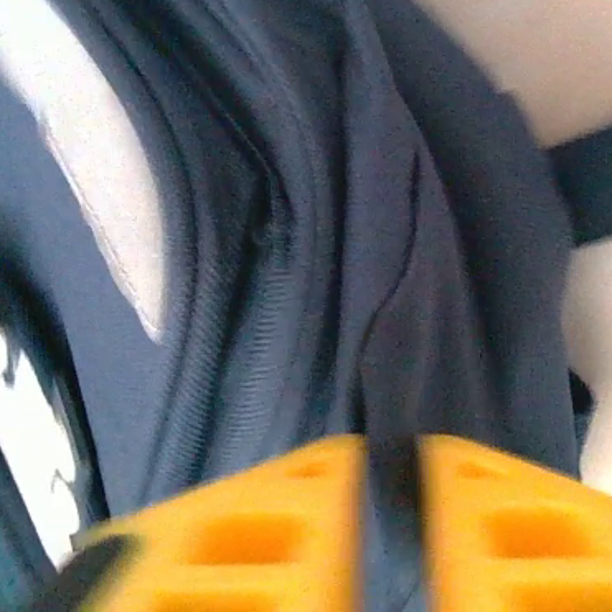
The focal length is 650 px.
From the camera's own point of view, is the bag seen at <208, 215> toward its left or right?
left
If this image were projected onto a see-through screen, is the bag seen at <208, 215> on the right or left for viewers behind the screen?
right
